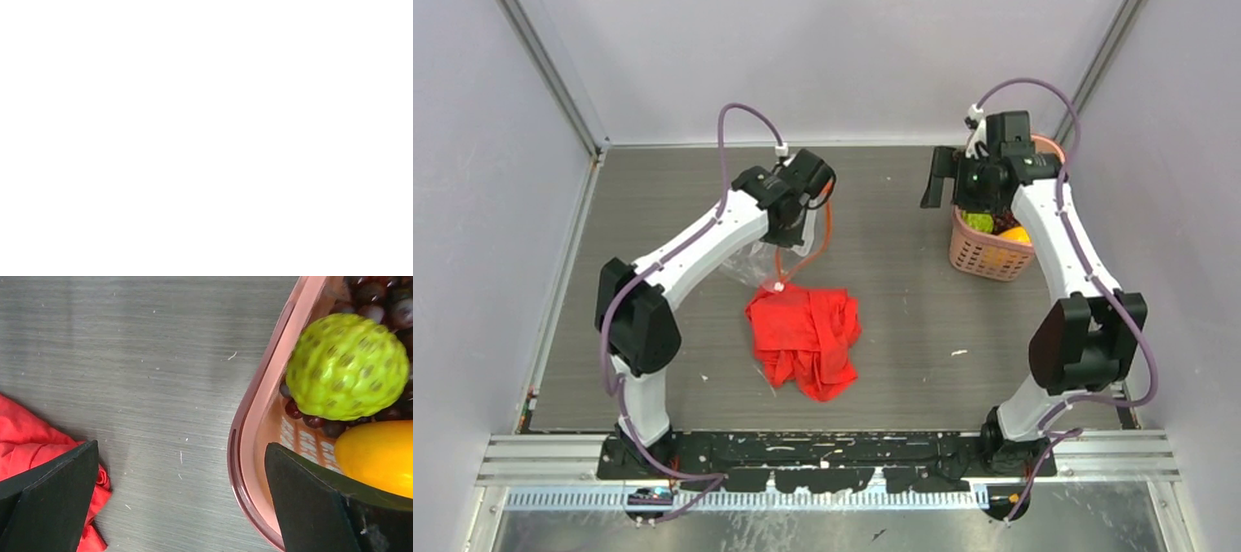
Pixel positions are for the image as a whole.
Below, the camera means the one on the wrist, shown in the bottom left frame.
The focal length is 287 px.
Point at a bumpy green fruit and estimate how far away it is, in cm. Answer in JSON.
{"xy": [349, 365], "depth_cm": 16.8}
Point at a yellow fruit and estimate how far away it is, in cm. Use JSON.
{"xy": [382, 456], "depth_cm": 18.8}
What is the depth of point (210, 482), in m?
0.351
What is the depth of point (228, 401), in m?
0.322
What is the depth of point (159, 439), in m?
0.359
